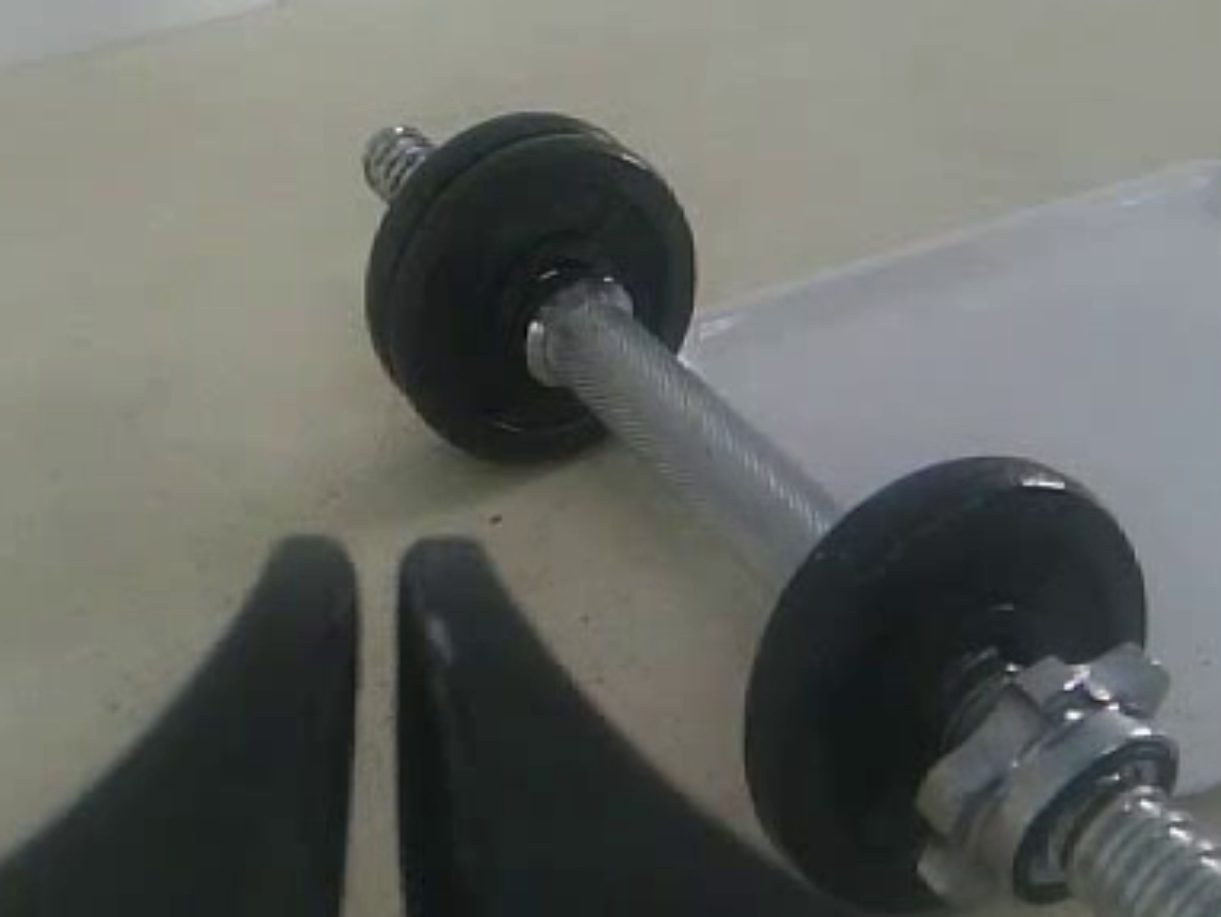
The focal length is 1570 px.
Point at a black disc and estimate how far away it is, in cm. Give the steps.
Pixel: (979, 563)
Edge pixels: (781, 844), (1068, 481)
Apparent span = sqrt((1068 - 781)^2 + (844 - 481)^2) = 463 px
Real span ≈ 8.6 cm
Depth = focal length * real span / apparent span = 1570 * 8.6 / 463 = 29.2 cm
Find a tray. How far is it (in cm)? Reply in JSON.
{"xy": [1190, 340], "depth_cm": 46.1}
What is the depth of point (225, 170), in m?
0.603
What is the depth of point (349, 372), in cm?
47.8
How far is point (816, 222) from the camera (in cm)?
53.2
